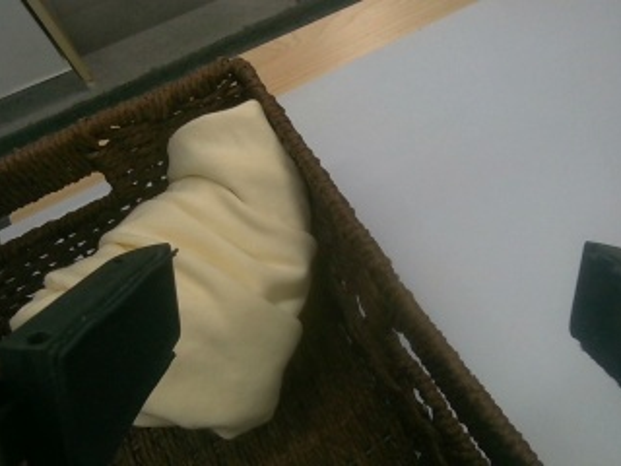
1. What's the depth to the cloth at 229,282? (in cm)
18.6 cm.
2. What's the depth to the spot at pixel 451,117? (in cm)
34.9 cm.
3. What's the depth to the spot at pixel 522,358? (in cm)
24.9 cm.
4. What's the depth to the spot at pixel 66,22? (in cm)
149.8 cm.
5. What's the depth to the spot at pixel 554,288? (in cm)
26.9 cm.
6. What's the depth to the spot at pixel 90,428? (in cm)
6.3 cm.
